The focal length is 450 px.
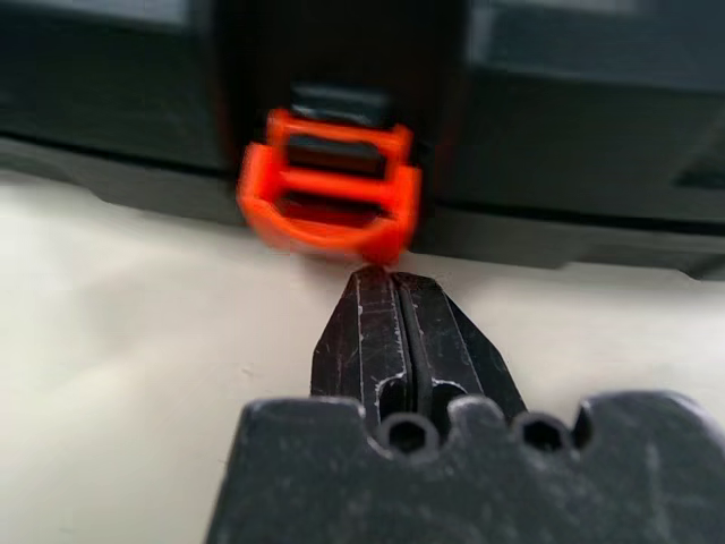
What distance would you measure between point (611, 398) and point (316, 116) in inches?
2.41

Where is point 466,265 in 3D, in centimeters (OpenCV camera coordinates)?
(2.5, -0.1, 10.3)

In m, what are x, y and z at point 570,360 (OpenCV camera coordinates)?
(0.048, 0.021, 0.102)

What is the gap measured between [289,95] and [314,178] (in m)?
0.01

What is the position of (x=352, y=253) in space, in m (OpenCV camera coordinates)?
(-0.001, -0.003, 0.079)

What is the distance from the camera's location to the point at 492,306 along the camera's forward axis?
10.6 centimetres

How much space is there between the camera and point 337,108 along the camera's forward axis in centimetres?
7.5

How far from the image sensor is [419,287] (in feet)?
0.26

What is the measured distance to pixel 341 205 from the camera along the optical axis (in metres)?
0.08

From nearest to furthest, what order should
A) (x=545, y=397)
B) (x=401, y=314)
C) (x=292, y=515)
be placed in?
(x=292, y=515)
(x=401, y=314)
(x=545, y=397)

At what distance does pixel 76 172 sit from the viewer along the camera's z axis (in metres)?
0.09

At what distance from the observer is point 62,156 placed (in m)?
0.09

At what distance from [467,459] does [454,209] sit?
0.159ft

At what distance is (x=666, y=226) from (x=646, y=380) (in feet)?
0.13

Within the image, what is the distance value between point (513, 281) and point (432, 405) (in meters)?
0.06

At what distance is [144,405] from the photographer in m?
0.10

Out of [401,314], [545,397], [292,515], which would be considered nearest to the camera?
[292,515]

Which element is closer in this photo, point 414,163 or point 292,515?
point 292,515

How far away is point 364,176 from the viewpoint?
0.08 meters

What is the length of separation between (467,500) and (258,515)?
2.1cm

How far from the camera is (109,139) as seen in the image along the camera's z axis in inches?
3.15

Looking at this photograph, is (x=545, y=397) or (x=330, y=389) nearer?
(x=330, y=389)

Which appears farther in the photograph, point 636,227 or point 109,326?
point 109,326
